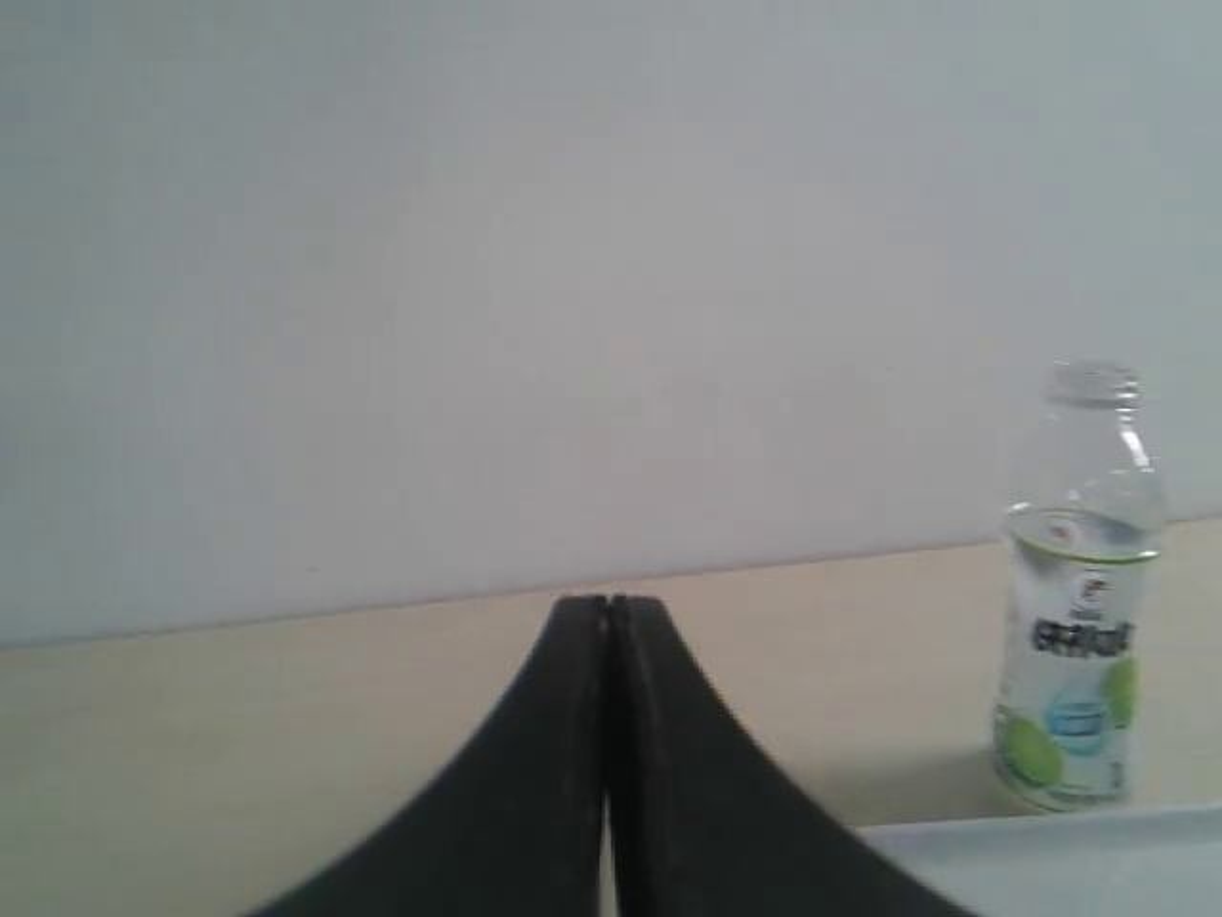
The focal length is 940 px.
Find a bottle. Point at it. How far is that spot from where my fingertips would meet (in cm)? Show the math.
Where the fingertips would meet: at (619, 666), depth: about 12.0 cm
Bottle: at (1089, 511), depth: about 43.8 cm
Ahead = object depth - fingertip depth = 43.8 - 12.0 = 31.8 cm
Right of the fingertips: about 22.1 cm
Down from the fingertips: about 1.2 cm
Total distance = sqrt(ahead^2 + right^2 + down^2) = sqrt(31.8^2 + 22.1^2 + 1.2^2) = 38.7 cm
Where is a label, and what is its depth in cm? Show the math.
Position in the image: (1066, 702)
Edge pixels: (1059, 809), (1083, 516)
Span in pixels = sqrt((1083 - 1059)^2 + (809 - 516)^2) = 294 px
Physical span: about 15.0 cm
Depth = focal length * physical span / span in pixels = 940 * 15.0 / 294 = 48.0 cm
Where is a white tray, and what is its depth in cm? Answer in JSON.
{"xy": [1110, 864], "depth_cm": 44.4}
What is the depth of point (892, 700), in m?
0.577
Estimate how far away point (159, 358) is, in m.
0.614
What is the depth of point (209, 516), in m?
0.651
